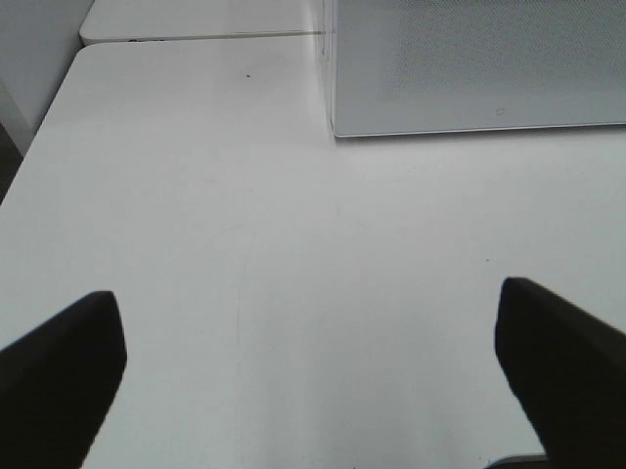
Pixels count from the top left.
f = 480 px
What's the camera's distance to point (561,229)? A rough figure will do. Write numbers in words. forty-six centimetres
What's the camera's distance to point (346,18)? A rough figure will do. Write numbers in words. forty-three centimetres
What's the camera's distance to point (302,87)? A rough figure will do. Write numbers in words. sixty-two centimetres
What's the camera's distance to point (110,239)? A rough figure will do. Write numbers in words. forty-six centimetres
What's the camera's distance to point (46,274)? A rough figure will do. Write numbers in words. forty-four centimetres
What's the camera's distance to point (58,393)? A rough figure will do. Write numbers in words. nine centimetres
